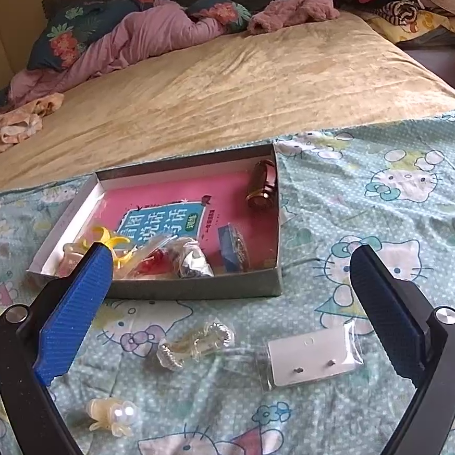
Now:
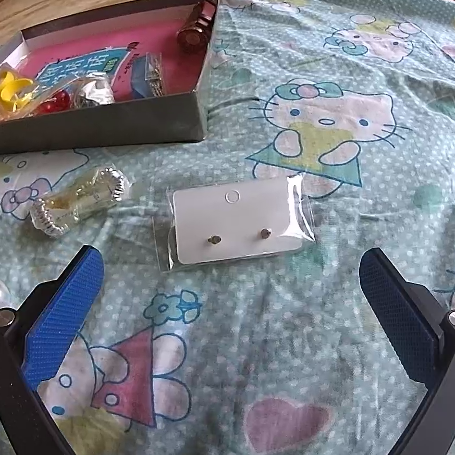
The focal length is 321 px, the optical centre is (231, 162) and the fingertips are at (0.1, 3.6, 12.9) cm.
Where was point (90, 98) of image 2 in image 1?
[193, 268]
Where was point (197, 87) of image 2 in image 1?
[277, 264]
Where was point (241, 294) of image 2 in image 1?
[317, 401]
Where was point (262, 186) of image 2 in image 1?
[328, 333]
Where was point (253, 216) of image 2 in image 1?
[323, 353]
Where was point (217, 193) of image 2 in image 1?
[298, 340]
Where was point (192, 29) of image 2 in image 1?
[260, 195]
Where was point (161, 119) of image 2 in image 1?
[250, 284]
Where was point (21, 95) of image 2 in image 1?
[120, 252]
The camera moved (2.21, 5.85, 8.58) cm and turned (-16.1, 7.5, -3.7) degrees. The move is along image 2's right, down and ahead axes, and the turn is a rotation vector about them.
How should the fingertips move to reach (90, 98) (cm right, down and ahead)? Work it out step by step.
Same point in image 1: (193, 268)
Lens distortion: too large to triangulate
Depth by eye ≈ 21.0 cm
Right of the camera ≈ -10.0 cm
Down from the camera ≈ -4.5 cm
Offset = (right, down, depth) - fingertips = (-10.0, -4.5, 21.0) - (0.1, 3.6, 12.9) = (-10.1, -8.1, 8.1) cm
Between the fingers? no
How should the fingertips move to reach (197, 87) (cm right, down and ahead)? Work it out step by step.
Same point in image 1: (277, 264)
Lens distortion: too large to triangulate
Depth by eye ≈ 19.6 cm
Right of the camera = (x - centre x) · depth / focal length = (197 - 231) · 19.6 / 321 = -2.1 cm
Down from the camera = (y - centre y) · depth / focal length = (87 - 162) · 19.6 / 321 = -4.6 cm
Offset = (right, down, depth) - fingertips = (-2.1, -4.6, 19.6) - (0.1, 3.6, 12.9) = (-2.2, -8.2, 6.7) cm
Between the fingers? no
